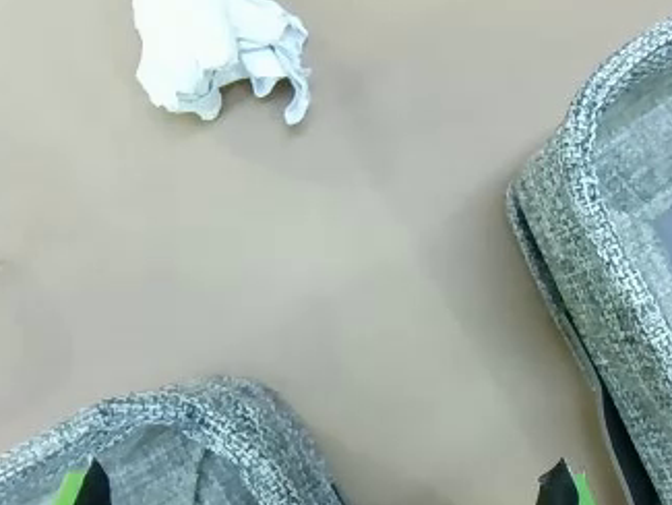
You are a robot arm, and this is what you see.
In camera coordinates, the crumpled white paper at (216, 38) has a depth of 8.6 in.
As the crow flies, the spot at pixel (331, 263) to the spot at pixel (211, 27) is 3.3 in.
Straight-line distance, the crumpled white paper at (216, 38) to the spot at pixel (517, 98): 4.0 in.
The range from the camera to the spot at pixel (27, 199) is 10.1 in.
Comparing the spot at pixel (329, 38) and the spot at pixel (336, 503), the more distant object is the spot at pixel (329, 38).
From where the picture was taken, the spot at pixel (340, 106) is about 9.9 in away.
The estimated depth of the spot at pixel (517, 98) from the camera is 9.7 in.
